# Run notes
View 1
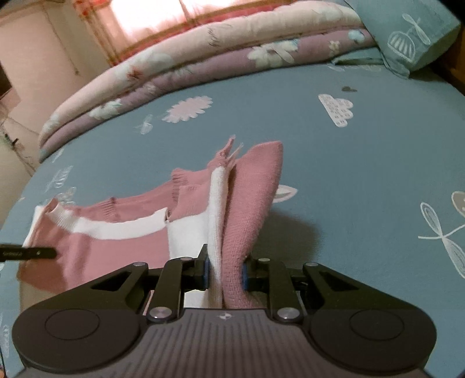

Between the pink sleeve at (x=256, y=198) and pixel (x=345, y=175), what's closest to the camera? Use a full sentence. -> Depth-wise, of the pink sleeve at (x=256, y=198) and pixel (x=345, y=175), the nearer is the pink sleeve at (x=256, y=198).
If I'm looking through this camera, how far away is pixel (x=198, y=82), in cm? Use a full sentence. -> In camera coordinates, pixel (x=198, y=82) has a depth of 67.0 centimeters.
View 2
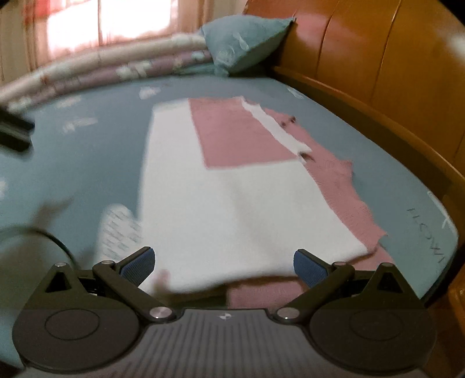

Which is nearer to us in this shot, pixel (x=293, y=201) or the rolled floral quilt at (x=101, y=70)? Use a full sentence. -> Looking at pixel (x=293, y=201) and the rolled floral quilt at (x=101, y=70), the camera sits closer to pixel (x=293, y=201).
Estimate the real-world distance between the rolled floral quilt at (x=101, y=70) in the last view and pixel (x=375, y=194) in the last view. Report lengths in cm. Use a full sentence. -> The vector from the rolled floral quilt at (x=101, y=70) in the last view to pixel (x=375, y=194) in the last view has a length of 108.9 centimeters.
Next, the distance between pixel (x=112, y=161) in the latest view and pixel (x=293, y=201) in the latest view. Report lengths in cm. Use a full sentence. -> The distance of pixel (x=112, y=161) in the latest view from pixel (x=293, y=201) in the latest view is about 25.6 centimeters.
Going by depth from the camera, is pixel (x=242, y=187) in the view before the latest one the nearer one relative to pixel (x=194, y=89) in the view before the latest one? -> yes
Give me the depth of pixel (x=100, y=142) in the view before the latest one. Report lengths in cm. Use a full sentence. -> Pixel (x=100, y=142) in the view before the latest one is at a depth of 62.8 centimeters.
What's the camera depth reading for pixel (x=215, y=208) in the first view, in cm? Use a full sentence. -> The distance from the camera to pixel (x=215, y=208) in the first view comes out to 13.2 centimeters.
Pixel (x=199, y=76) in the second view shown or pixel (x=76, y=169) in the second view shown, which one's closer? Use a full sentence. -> The nearer to the camera, of pixel (x=76, y=169) in the second view shown and pixel (x=199, y=76) in the second view shown, is pixel (x=76, y=169) in the second view shown.
